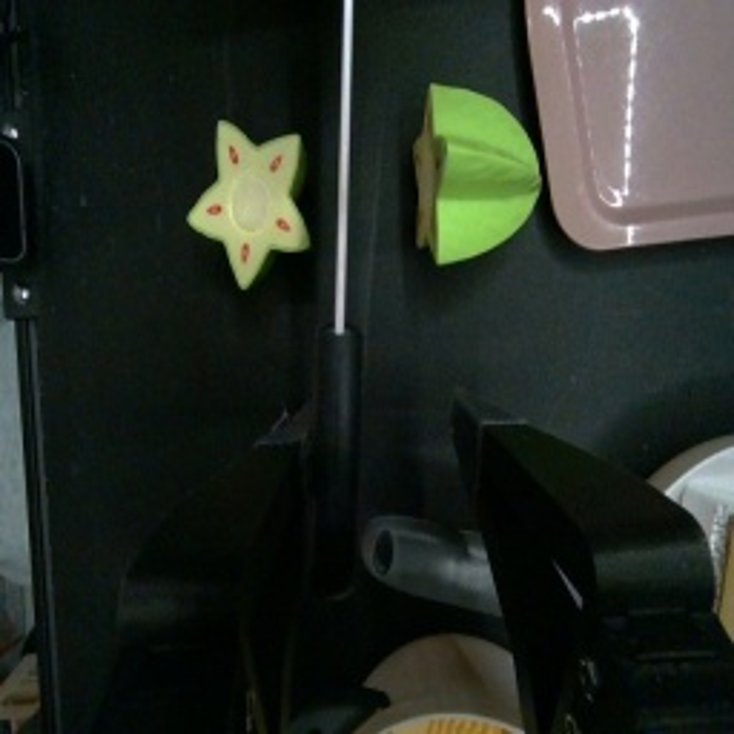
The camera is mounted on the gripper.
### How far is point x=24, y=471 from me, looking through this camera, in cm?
Roughly 22.4 centimeters.

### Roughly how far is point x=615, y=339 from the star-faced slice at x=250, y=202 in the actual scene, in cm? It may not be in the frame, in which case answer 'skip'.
That's roughly 15.1 centimeters.

